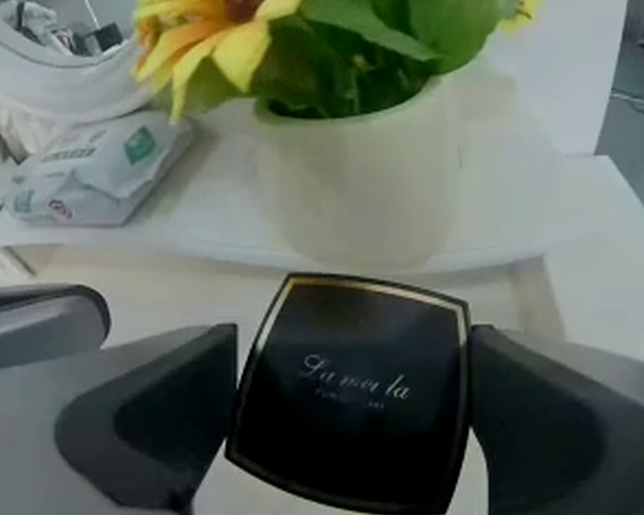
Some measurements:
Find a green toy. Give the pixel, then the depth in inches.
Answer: Not in view.
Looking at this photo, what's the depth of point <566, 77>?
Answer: 8.4 inches.
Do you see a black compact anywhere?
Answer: Yep.
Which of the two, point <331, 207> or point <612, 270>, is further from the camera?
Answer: Point <612, 270>.
